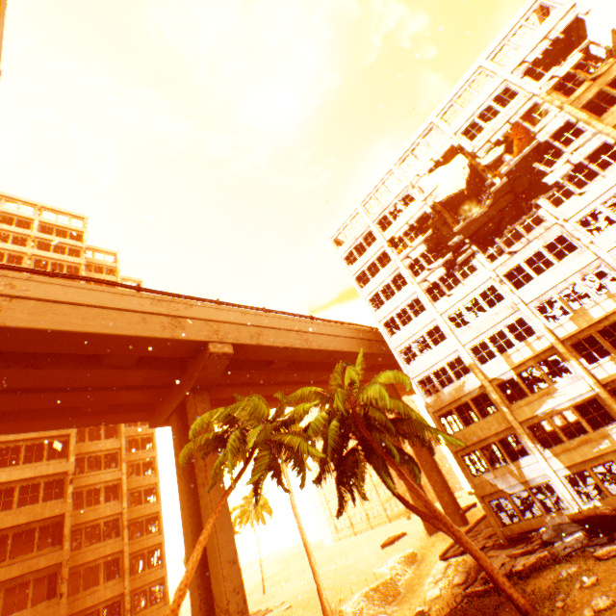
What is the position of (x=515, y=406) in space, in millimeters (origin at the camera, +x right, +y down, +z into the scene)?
(13837, 6581, 20547)

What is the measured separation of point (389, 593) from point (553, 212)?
96.0ft

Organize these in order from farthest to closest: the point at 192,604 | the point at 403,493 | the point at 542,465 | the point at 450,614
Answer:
the point at 403,493 → the point at 542,465 → the point at 192,604 → the point at 450,614

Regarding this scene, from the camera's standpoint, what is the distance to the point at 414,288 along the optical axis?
26891 millimetres

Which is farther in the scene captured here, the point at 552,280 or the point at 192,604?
the point at 552,280

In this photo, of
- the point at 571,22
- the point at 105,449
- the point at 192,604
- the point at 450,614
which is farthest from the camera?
the point at 105,449

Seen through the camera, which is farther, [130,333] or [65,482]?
[65,482]

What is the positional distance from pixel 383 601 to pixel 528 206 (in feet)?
106

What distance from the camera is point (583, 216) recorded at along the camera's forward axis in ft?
63.7

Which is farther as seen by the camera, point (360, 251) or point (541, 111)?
point (360, 251)

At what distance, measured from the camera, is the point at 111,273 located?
156ft

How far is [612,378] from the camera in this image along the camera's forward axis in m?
17.3

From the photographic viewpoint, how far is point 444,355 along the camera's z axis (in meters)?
24.3

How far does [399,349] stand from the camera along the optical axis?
89.5 ft

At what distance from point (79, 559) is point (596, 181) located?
47203 mm

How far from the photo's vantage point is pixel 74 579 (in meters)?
31.3

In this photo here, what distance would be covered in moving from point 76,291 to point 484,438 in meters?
26.9

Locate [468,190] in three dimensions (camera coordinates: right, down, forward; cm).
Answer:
(1717, -1263, 3300)

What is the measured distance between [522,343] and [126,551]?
3691cm

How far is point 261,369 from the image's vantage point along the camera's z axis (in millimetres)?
25609

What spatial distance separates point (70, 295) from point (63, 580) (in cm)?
2065

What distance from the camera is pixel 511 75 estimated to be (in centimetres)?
2352

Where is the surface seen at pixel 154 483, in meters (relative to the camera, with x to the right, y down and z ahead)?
(-18.19, 20.82, 36.50)
